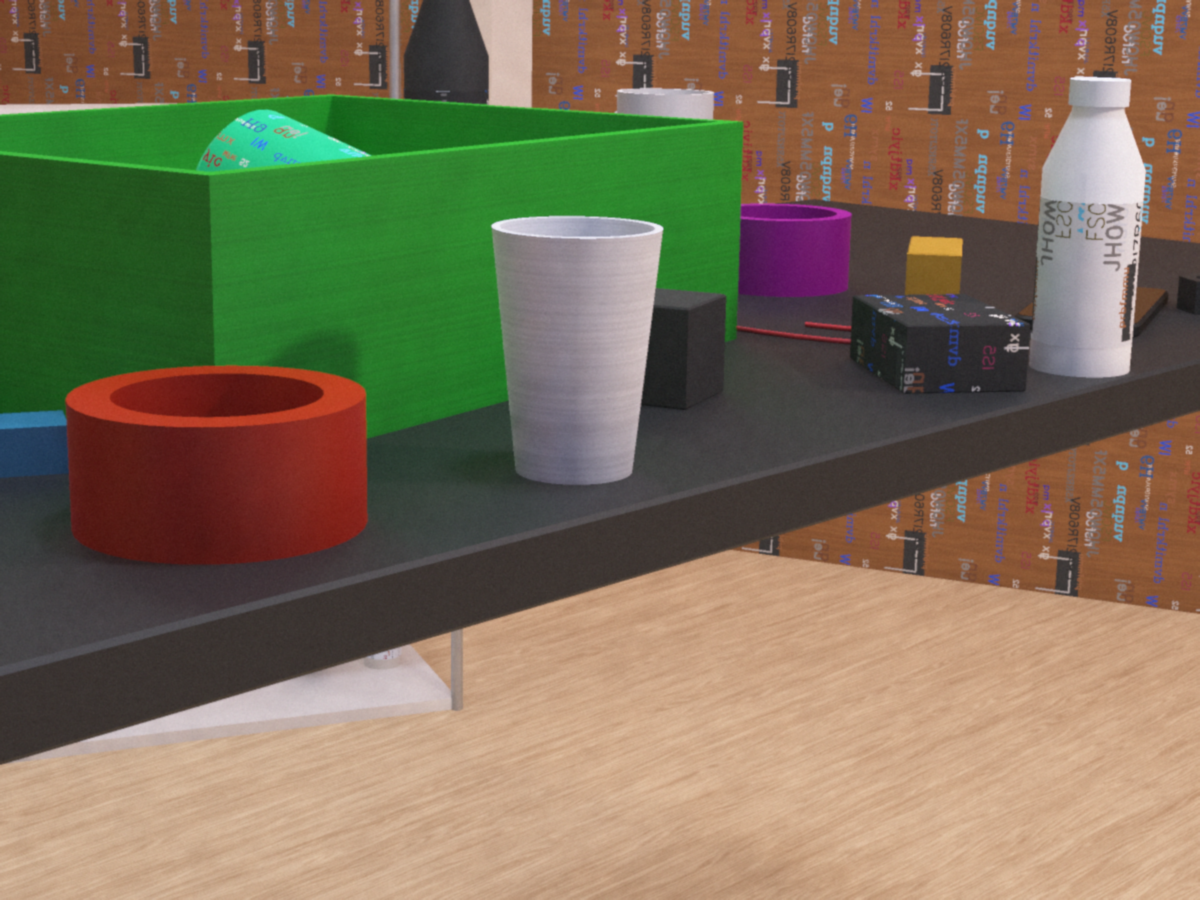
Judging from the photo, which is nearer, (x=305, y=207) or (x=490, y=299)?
(x=305, y=207)

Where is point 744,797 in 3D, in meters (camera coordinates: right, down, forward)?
(0.181, 0.436, 2.502)

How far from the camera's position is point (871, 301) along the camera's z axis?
1.033m

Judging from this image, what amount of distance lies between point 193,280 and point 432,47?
637 mm

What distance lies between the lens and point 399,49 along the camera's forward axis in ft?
9.313

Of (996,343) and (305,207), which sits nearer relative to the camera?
(305,207)

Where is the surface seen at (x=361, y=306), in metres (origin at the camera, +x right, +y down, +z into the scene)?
(-0.101, -0.061, 0.847)

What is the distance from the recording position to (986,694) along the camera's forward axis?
113.22 inches

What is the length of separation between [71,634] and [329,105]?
685mm

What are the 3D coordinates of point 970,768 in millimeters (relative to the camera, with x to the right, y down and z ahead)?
(485, 417, 2606)

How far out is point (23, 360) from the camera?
2.776ft

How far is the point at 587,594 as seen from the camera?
3.303m

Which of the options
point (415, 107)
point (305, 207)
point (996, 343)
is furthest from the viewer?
point (415, 107)

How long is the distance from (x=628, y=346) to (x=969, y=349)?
25.6cm

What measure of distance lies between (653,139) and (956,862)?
1.515m

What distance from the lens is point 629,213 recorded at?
100.5cm

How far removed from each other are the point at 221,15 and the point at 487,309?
3.017 meters

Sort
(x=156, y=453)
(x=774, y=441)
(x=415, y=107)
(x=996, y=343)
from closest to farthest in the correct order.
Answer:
(x=156, y=453) → (x=774, y=441) → (x=996, y=343) → (x=415, y=107)

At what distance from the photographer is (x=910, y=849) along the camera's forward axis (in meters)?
2.362

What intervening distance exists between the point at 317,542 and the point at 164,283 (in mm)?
154

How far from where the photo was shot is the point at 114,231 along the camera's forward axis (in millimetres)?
799

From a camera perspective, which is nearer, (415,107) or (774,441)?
(774,441)

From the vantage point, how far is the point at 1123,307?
1.019m
